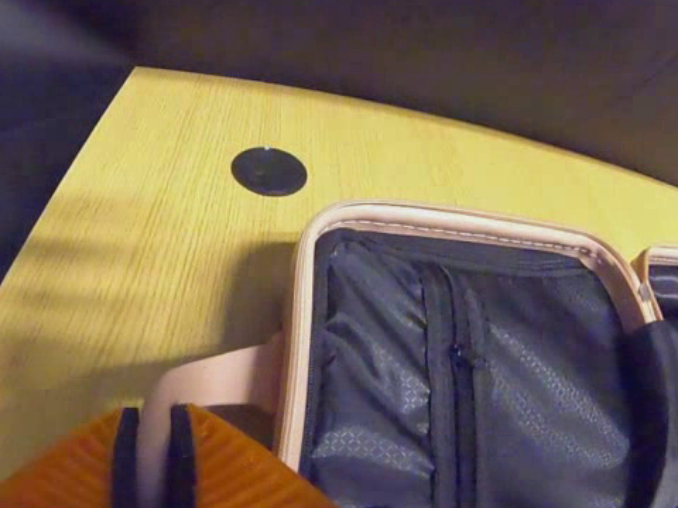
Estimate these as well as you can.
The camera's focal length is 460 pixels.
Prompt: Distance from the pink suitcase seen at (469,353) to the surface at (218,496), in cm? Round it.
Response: 13 cm

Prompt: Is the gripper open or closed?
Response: The gripper looks nearly closed, with its fingers close together around a pink strap or handle.

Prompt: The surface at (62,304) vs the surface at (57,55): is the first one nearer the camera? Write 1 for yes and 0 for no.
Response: 1

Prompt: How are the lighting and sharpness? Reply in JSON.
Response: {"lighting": "warm and uneven, with dark surroundings", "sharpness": "somewhat soft"}

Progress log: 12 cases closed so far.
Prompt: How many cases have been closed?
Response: 12 cases

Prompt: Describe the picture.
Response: An open pink-trimmed case with a dark patterned lining sits on a light wooden table, with orange and black gripper fingers at its pink handle.

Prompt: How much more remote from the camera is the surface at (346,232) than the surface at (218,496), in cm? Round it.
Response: 11 cm

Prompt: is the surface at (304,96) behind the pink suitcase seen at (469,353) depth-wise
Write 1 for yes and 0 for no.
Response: 1

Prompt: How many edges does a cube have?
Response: Twelve edges

